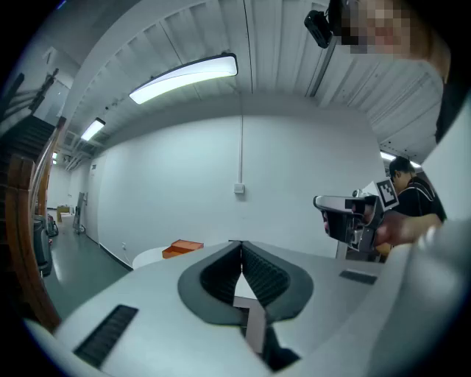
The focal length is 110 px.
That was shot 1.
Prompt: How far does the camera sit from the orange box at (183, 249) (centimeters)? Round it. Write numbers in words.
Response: seventy-eight centimetres

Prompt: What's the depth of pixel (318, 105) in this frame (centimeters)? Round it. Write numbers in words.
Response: one hundred four centimetres

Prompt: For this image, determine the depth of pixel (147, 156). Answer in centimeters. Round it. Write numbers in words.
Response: one hundred twenty-nine centimetres

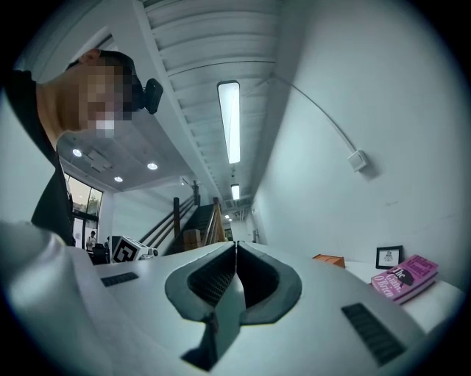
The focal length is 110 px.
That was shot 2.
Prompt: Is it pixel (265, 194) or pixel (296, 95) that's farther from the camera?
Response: pixel (265, 194)

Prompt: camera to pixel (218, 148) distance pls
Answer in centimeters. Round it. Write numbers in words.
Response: one hundred ninety-two centimetres

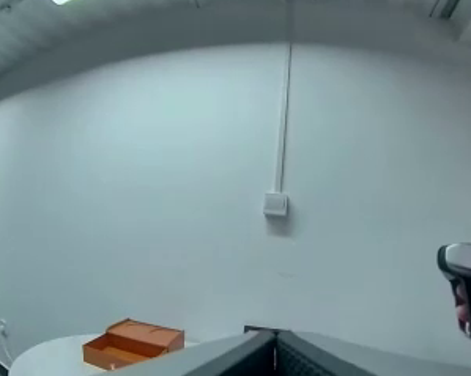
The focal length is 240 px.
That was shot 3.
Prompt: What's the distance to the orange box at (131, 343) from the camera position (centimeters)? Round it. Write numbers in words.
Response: sixty-eight centimetres

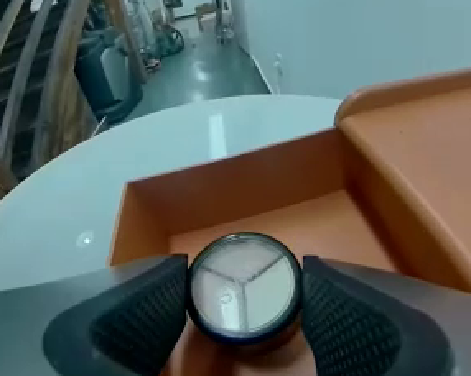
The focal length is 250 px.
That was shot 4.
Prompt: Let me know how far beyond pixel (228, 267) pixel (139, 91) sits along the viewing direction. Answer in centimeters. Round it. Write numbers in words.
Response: two hundred two centimetres

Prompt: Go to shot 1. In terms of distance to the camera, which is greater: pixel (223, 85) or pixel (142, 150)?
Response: pixel (142, 150)

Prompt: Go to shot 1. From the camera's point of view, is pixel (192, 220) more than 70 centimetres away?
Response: yes

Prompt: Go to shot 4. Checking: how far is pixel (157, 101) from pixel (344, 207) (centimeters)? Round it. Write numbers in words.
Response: two hundred twenty-nine centimetres

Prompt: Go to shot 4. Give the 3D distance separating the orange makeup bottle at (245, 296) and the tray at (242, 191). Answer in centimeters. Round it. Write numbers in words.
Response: seven centimetres

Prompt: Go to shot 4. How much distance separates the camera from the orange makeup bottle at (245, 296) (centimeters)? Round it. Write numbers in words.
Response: ten centimetres

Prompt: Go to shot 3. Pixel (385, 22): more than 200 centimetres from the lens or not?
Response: no

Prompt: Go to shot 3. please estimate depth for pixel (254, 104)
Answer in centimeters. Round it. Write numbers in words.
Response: one hundred seven centimetres

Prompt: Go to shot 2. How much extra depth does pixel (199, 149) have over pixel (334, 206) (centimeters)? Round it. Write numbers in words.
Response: one hundred fifteen centimetres

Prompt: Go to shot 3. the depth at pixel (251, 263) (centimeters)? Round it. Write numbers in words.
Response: eighty-nine centimetres

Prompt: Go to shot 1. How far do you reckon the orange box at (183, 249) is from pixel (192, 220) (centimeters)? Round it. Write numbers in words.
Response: thirty-two centimetres

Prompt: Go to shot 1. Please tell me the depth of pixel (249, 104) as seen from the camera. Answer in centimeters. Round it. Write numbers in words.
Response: one hundred seventeen centimetres

